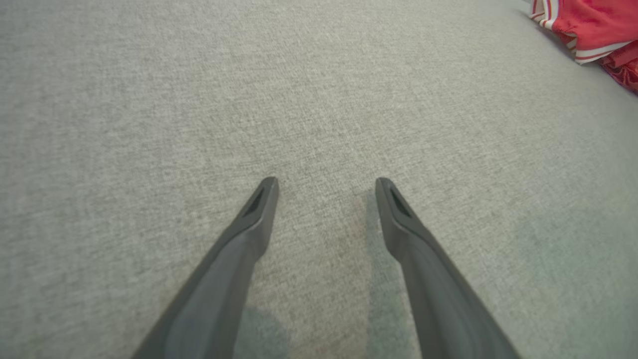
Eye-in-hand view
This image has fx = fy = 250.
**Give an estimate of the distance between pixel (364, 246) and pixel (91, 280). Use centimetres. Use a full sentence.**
In the real scene, pixel (364, 246) and pixel (91, 280) are separated by 9.0 centimeters, point to point.

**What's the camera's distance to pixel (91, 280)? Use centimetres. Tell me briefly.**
The z-distance from the camera to pixel (91, 280) is 6.9 centimeters.

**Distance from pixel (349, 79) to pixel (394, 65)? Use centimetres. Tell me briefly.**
The distance separating pixel (394, 65) and pixel (349, 79) is roughly 3.7 centimeters.

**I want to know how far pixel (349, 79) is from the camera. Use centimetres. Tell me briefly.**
Pixel (349, 79) appears at a camera distance of 13.4 centimeters.

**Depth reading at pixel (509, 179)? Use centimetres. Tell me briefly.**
The camera depth at pixel (509, 179) is 13.4 centimeters.

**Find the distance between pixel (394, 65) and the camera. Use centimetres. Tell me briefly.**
Looking through the camera, pixel (394, 65) is about 15.1 centimeters away.

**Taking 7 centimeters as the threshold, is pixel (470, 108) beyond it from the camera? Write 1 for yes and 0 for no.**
1

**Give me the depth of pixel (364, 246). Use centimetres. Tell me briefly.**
The camera depth at pixel (364, 246) is 9.6 centimeters.

